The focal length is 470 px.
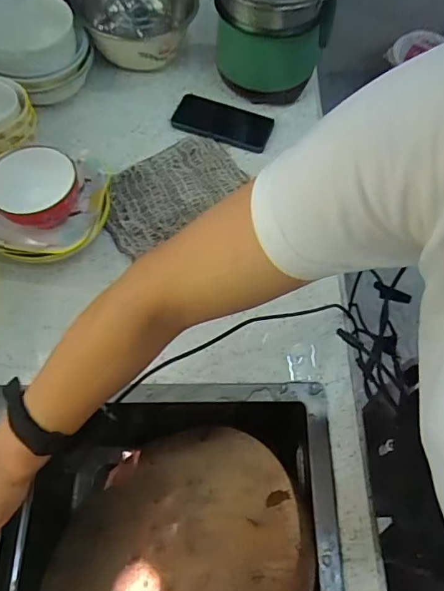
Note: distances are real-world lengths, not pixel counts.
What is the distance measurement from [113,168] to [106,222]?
0.127m

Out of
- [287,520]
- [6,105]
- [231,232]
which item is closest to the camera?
[231,232]

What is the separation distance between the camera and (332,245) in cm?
27.0

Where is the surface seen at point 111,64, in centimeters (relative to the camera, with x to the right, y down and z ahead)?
(-19.4, -40.9, 87.7)

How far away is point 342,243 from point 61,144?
668 mm

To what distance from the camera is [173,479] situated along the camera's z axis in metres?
0.644

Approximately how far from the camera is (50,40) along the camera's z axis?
2.569ft

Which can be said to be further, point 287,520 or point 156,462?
point 156,462

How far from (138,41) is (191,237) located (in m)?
0.654

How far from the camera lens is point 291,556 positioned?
479mm

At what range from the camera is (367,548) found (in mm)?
514

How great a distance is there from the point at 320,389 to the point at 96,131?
0.571m

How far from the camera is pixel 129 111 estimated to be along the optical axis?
824 mm

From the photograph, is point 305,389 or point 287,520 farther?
point 305,389

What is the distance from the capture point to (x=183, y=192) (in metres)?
0.756

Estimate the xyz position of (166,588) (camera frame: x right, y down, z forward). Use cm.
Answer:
(-6.4, 33.9, 52.8)

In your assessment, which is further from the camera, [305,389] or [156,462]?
[156,462]

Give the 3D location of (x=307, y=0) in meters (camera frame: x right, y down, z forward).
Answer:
(0.124, -0.424, 0.702)

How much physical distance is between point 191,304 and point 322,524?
0.343 m

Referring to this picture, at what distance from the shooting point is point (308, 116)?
0.875m

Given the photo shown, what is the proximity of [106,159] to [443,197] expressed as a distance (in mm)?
666

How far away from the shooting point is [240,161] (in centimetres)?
79.5

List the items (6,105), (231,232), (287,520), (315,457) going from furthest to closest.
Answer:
(6,105), (315,457), (287,520), (231,232)
